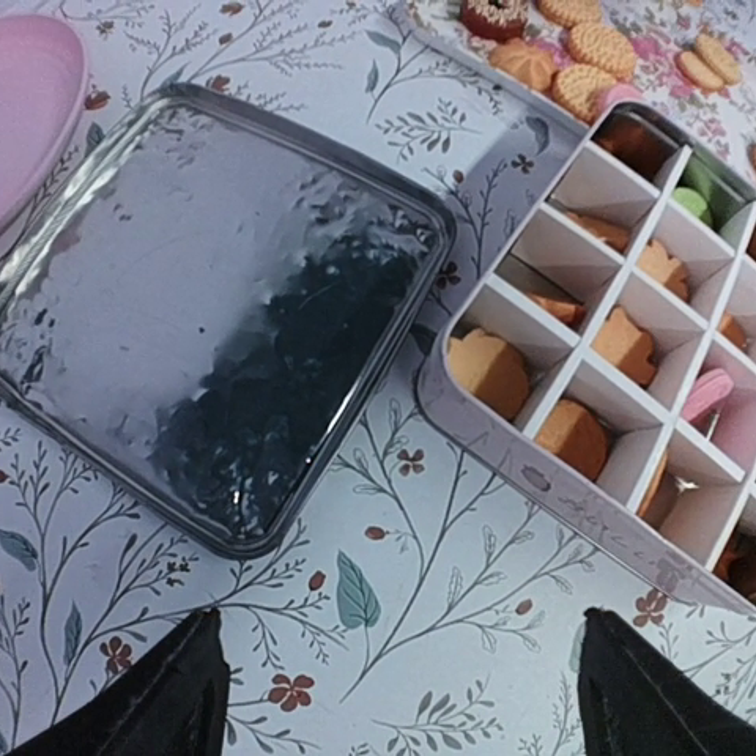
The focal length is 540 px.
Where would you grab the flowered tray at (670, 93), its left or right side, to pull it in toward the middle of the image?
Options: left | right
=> left
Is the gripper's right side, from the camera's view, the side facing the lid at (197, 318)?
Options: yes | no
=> no
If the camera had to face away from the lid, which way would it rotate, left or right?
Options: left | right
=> right
